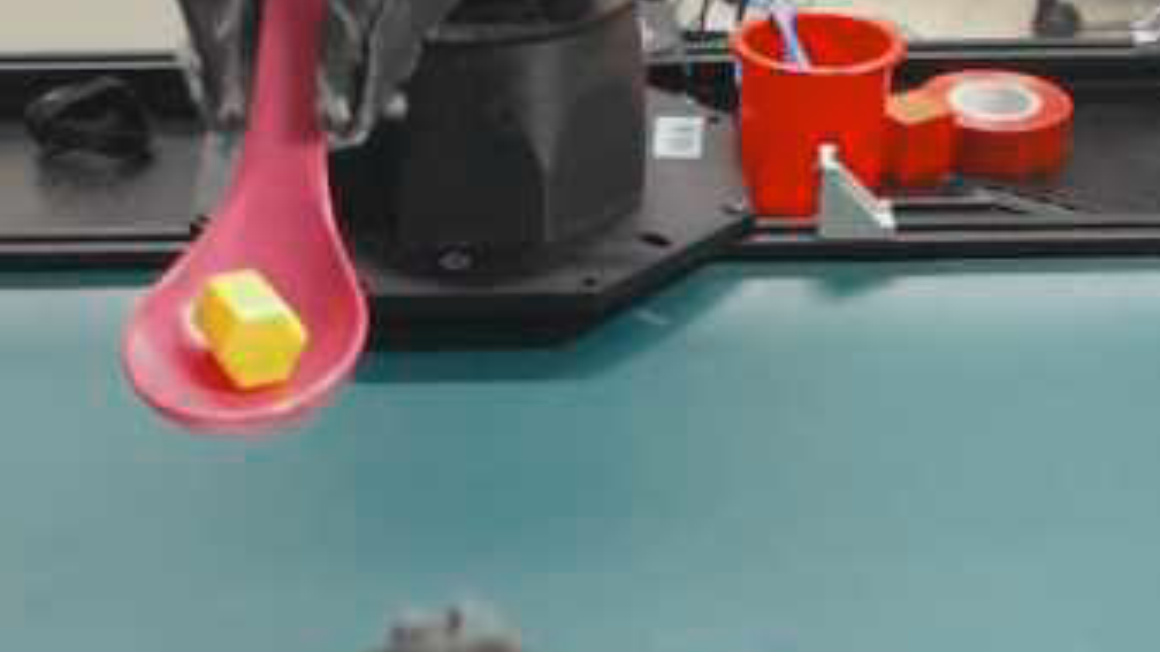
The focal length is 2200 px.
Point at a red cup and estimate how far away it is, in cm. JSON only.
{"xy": [813, 105], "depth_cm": 82.3}
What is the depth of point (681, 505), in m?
0.678
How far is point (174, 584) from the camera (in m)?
0.646
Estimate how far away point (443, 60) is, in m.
0.726
